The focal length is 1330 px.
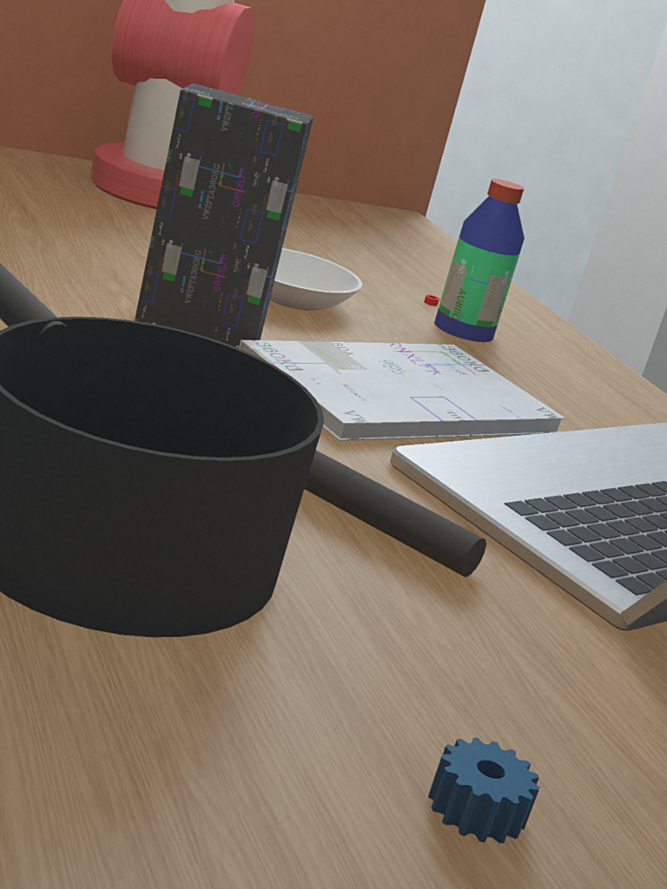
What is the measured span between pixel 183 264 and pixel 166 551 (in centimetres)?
43.0

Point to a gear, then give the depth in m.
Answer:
(484, 790), 0.540 m

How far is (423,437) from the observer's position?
0.940 meters

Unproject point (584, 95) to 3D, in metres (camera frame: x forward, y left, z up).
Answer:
(3.207, -0.604, 0.843)

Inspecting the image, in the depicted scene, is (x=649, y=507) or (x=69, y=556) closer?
(x=69, y=556)

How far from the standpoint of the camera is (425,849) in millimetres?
531

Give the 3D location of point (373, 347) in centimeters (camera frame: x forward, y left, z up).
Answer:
(105.6, -3.2, 7.7)

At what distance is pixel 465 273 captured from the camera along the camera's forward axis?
46.00 inches

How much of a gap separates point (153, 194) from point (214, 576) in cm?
77.8

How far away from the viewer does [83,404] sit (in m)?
0.735

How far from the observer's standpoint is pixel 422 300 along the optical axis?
1.268m

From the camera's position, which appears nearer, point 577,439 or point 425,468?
point 425,468

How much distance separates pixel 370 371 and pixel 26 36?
2.053 ft

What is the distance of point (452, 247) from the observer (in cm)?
150.1

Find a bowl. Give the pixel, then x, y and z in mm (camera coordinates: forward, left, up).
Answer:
[312, 278], at (1201, 19, 150)

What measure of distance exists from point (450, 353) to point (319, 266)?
0.590 ft

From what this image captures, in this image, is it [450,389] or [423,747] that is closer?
[423,747]

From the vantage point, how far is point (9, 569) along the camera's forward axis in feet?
2.027

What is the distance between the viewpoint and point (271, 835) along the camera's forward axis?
0.515 meters
